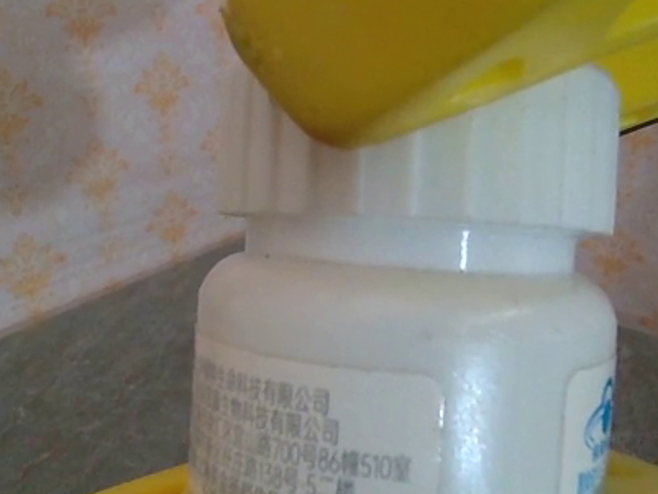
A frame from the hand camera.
Q1. Which is farther out, the spot at 132,420 or the white bottle at 389,388?
A1. the spot at 132,420

Q2. What distance separates the spot at 89,182 from the camera?
A2. 21.1 inches

Q3. As seen in the photo, which lies farther from the camera: the spot at 79,186 or the spot at 114,394?
A3. the spot at 79,186

